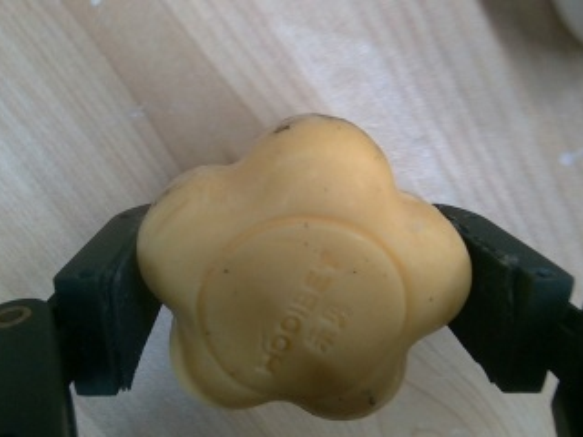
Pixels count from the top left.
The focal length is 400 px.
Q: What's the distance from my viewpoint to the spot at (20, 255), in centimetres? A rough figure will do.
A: The spot at (20, 255) appears at a camera distance of 10 cm.
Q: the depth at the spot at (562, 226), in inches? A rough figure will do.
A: The depth of the spot at (562, 226) is 4 in.
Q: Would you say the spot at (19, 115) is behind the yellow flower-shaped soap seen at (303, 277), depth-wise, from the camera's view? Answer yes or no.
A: Yes.
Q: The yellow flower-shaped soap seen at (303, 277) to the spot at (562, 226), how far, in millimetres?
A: The actual distance between the yellow flower-shaped soap seen at (303, 277) and the spot at (562, 226) is close to 87 mm.
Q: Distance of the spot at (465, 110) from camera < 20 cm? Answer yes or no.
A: Yes.
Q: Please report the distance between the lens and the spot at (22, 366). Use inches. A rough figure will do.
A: From the viewpoint of this photo, the spot at (22, 366) is 2 in away.
